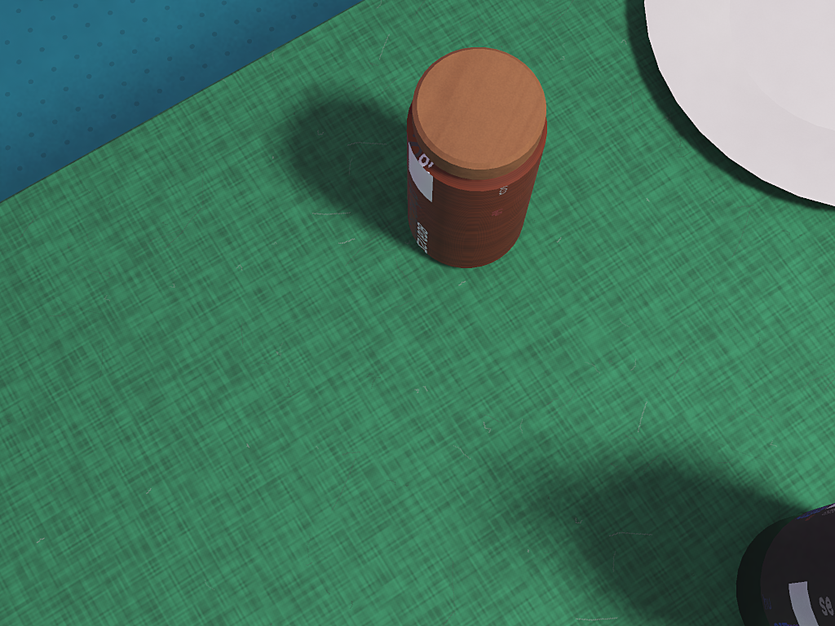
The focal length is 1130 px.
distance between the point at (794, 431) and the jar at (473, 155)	9.1 inches
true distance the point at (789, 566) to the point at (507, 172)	8.0 inches
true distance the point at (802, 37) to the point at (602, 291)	7.3 inches
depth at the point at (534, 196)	23.7 inches
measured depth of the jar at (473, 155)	18.3 inches
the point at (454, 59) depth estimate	18.8 inches
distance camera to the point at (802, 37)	24.5 inches
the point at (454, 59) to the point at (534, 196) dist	5.5 inches
